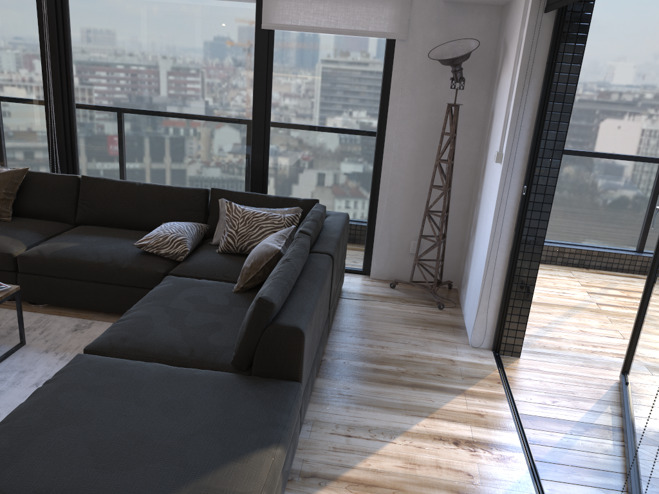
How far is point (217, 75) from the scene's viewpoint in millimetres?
4294

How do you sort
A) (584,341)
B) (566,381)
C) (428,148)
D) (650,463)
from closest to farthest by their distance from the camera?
(650,463) < (566,381) < (584,341) < (428,148)

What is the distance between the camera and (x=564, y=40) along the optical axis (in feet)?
9.70

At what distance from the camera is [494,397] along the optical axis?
9.91ft

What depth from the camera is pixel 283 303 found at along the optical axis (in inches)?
97.9

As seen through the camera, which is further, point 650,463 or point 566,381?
point 566,381

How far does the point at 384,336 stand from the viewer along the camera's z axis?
360 cm

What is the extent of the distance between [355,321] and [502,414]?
1.19m

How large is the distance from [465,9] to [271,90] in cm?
148

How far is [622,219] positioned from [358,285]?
269cm

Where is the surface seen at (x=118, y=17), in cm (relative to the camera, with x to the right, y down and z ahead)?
(-157, -177, 425)

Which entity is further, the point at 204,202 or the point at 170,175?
the point at 170,175

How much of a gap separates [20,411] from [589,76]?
4052 centimetres

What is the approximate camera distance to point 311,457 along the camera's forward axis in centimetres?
246

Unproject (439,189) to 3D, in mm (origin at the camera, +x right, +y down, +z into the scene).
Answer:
(771, -464, 3986)

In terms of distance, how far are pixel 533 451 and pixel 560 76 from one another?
6.28ft

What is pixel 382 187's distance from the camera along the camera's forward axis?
4.32 metres

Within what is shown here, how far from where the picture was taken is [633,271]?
5283 mm

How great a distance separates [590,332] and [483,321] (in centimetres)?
101

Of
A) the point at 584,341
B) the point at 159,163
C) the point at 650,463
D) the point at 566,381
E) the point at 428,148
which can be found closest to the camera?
the point at 650,463

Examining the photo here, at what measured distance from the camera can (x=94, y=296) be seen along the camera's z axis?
3.51m

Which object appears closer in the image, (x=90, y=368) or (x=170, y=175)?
(x=90, y=368)

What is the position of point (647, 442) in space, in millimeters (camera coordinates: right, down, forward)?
(1321, 776, 2374)
